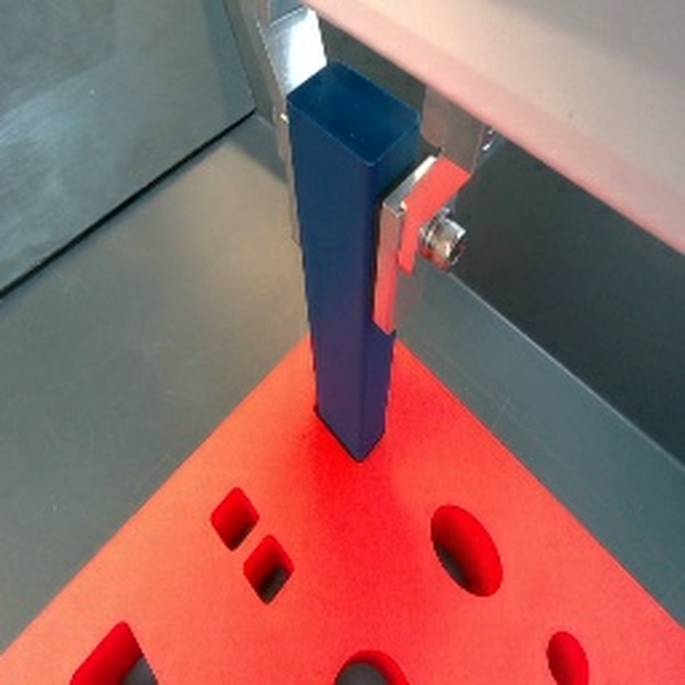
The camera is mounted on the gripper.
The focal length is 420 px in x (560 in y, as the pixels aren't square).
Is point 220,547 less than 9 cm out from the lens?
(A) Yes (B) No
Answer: B
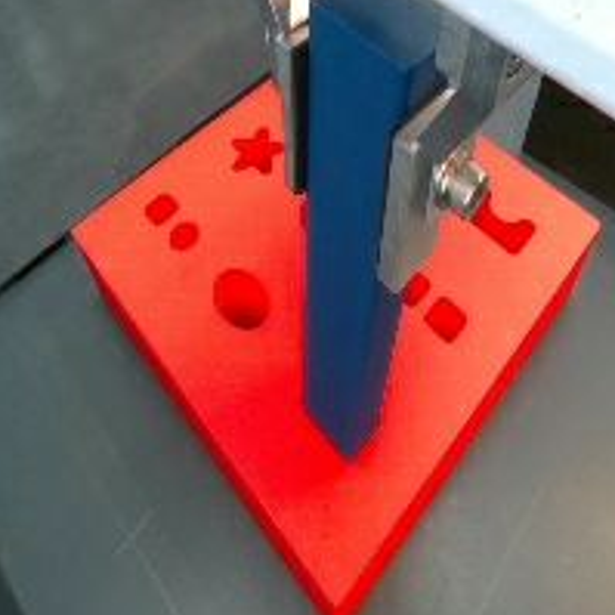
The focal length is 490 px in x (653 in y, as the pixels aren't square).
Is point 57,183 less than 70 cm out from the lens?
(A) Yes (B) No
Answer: A
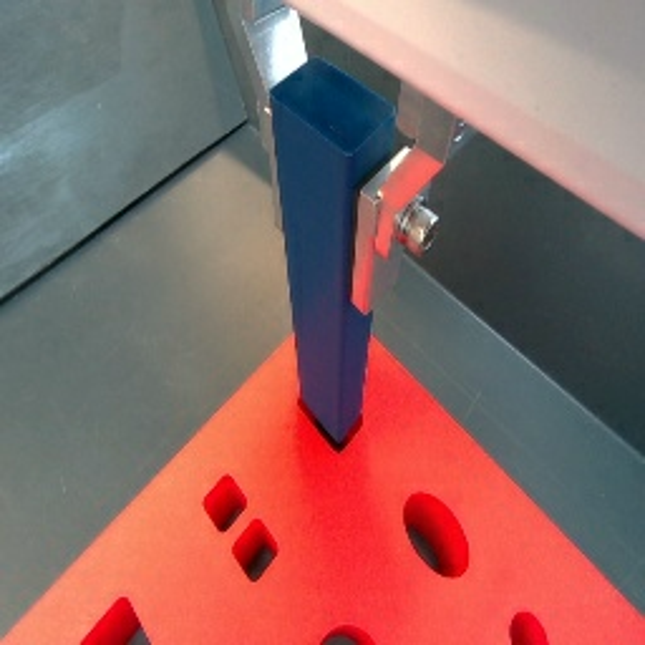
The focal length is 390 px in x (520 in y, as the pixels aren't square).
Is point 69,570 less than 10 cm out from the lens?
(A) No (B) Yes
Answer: A
